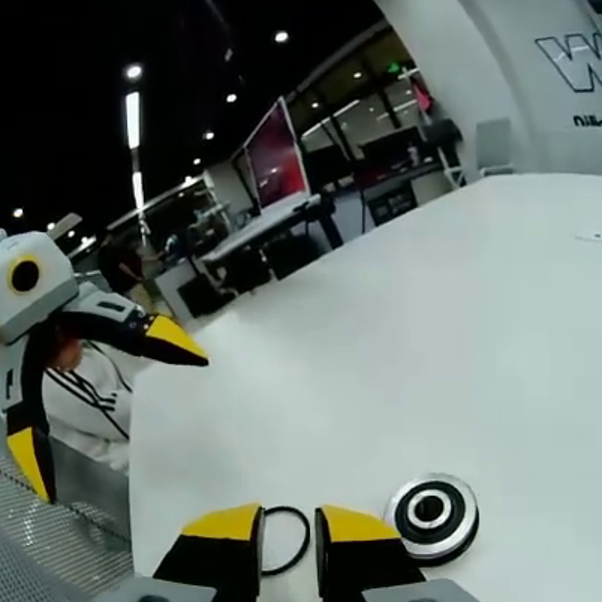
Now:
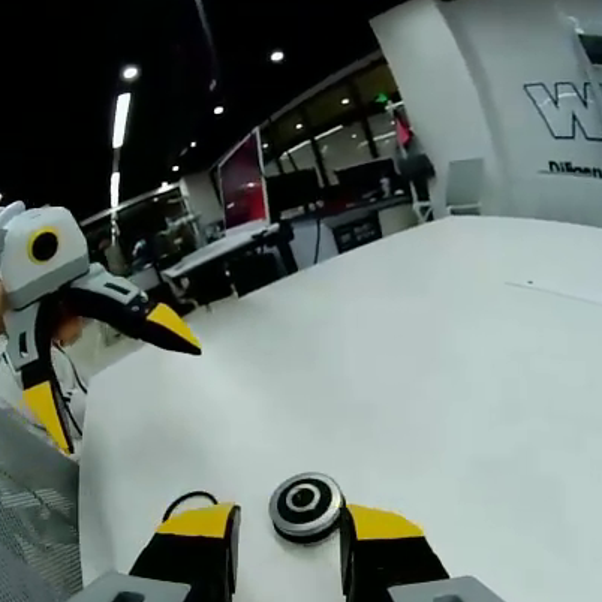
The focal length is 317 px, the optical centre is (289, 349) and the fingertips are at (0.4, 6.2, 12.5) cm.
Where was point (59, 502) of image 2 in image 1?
[100, 514]
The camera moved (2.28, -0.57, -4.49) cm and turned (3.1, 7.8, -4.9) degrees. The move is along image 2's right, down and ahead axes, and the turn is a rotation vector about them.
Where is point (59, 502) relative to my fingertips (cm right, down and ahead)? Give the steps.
Match in image 1: (100, 514)
Lens distortion: too large to triangulate
Depth: about 21.2 cm
Right of the camera: about -21.4 cm
Down from the camera: about 14.2 cm
Offset = (right, down, depth) - fingertips = (-21.4, 14.2, 21.2) - (0.4, 6.2, 12.5) = (-21.8, 8.0, 8.7) cm
Between the fingers? no
